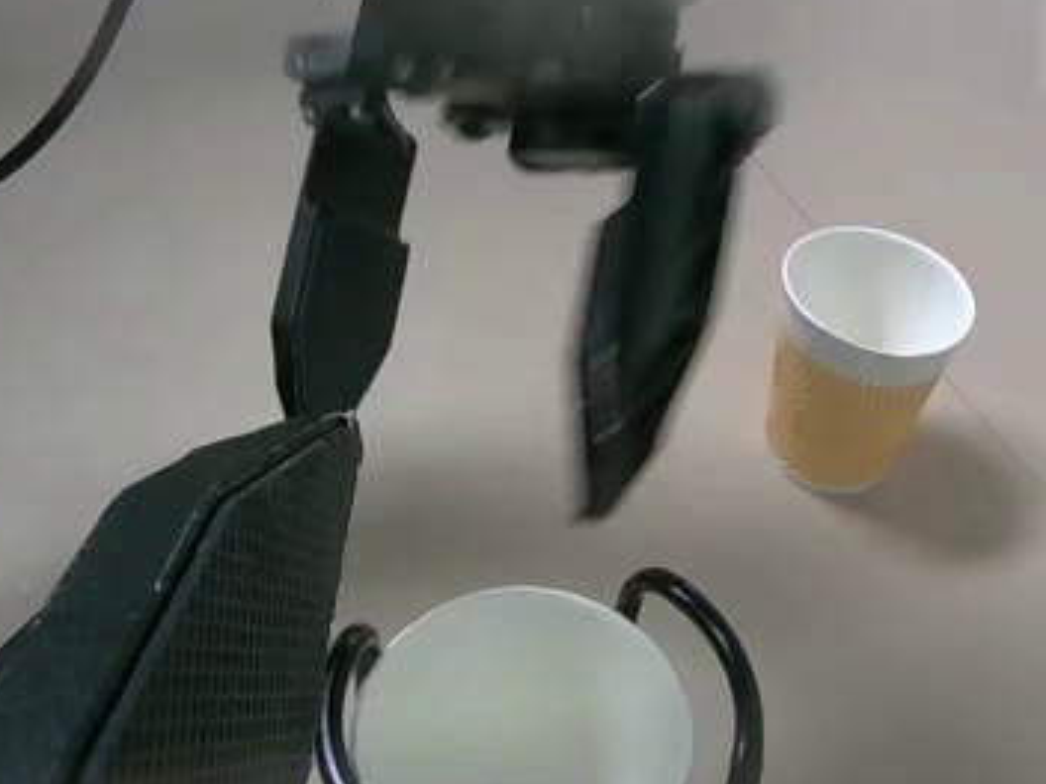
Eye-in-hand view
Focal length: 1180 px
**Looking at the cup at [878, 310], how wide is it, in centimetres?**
6.1 centimetres

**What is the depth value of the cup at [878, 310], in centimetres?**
45.2 centimetres

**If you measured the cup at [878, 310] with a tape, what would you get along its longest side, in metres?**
0.101 metres

